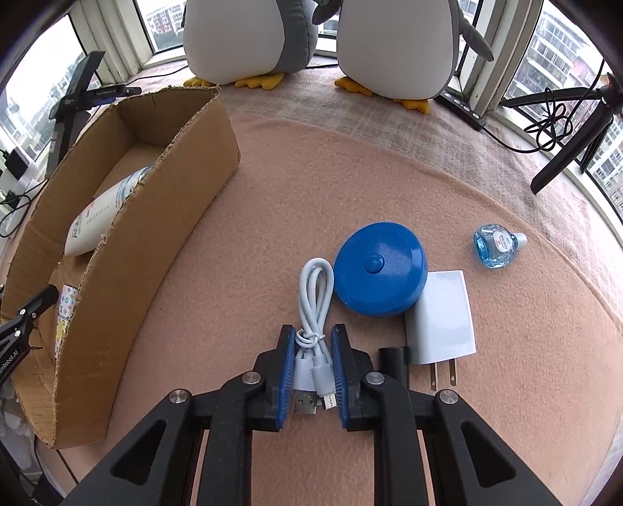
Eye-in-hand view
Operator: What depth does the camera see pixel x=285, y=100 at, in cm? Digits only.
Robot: 19.9
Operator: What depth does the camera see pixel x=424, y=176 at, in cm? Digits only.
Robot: 16.0
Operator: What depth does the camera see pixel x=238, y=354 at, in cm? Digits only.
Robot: 12.3
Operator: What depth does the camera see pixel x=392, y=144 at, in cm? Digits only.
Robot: 17.4
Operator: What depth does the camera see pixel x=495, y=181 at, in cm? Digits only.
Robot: 16.4
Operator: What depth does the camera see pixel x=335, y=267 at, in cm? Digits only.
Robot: 12.7
